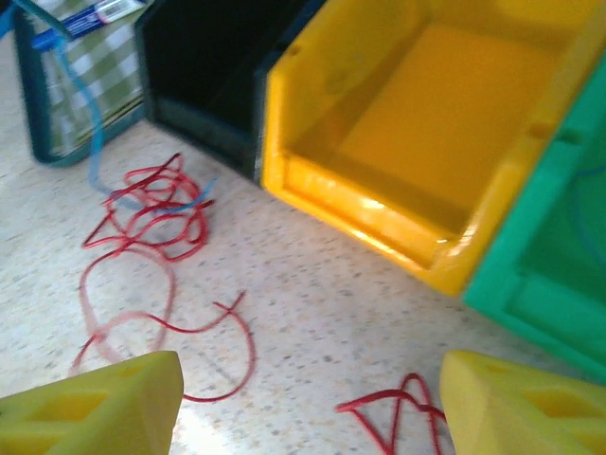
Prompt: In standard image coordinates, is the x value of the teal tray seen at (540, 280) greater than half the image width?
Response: Yes

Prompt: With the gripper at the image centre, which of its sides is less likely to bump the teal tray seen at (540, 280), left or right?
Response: Left

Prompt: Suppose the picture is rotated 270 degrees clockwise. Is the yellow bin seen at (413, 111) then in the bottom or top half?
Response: Top

